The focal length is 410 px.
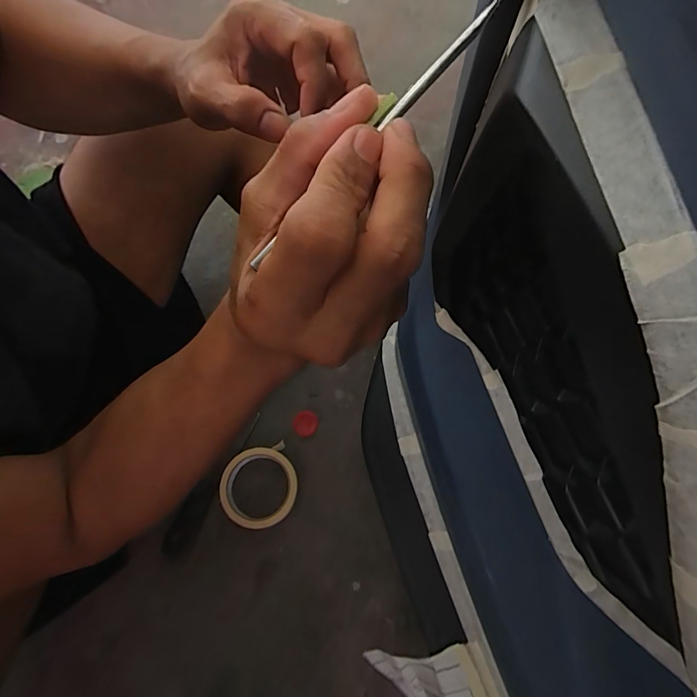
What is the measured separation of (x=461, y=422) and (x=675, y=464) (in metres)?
0.205

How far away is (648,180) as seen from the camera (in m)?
0.111

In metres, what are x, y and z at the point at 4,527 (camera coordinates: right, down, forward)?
(-0.194, 0.101, 0.231)

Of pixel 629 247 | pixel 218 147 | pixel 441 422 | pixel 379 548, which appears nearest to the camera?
pixel 629 247

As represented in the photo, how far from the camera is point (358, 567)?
0.510m

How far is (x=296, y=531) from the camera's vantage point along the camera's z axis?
0.541m

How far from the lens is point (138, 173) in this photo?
1.396 feet

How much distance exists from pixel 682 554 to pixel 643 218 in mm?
103

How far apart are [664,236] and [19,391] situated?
1.216 feet

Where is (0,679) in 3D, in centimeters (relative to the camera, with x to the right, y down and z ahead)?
(-27.9, 26.5, 32.8)

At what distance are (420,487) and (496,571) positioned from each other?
82 mm

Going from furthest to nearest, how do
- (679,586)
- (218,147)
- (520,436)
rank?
(218,147)
(520,436)
(679,586)

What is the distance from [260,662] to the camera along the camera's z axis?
0.489 meters

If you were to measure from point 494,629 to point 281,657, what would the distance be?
322 millimetres

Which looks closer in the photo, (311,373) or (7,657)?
(7,657)

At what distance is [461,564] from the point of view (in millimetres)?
316

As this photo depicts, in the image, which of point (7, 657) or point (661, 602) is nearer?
point (661, 602)

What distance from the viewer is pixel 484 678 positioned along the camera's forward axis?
29.7 centimetres

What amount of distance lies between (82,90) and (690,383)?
417 mm

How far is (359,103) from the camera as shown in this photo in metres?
0.139

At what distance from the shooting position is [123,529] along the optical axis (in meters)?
0.270

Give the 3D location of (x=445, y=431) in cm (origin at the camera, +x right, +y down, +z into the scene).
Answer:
(7.7, 6.6, 32.3)

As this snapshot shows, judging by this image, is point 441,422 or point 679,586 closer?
point 679,586
